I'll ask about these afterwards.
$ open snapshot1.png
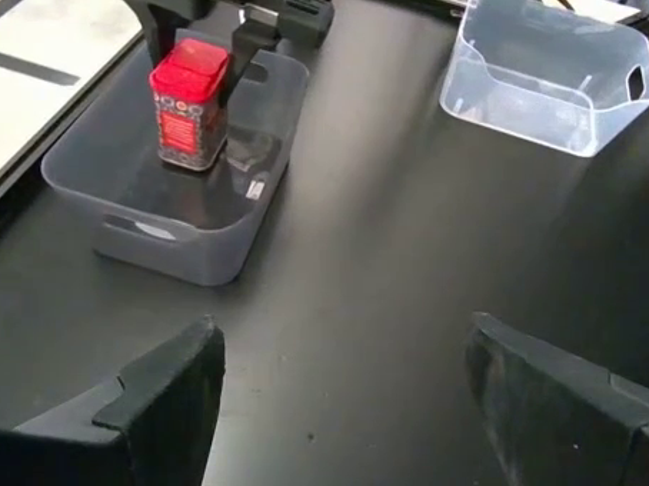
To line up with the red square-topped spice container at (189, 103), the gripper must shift left.
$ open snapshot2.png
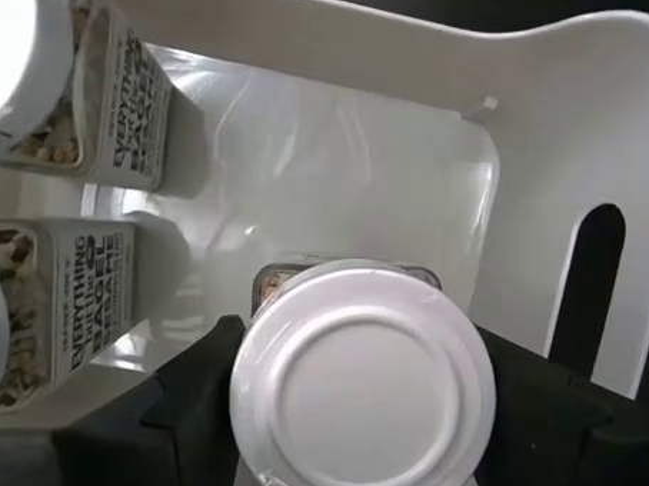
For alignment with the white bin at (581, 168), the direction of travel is right.
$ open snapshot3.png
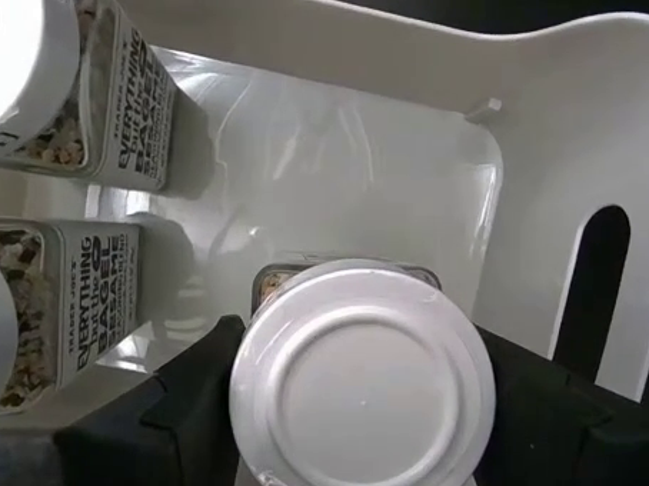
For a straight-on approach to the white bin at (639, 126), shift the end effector 7.7 cm right and 4.7 cm up.
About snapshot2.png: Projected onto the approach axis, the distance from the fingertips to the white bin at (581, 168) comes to 4.3 cm.
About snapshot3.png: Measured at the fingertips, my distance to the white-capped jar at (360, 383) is 3.5 cm.
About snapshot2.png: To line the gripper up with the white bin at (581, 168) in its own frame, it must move 3.4 cm up.
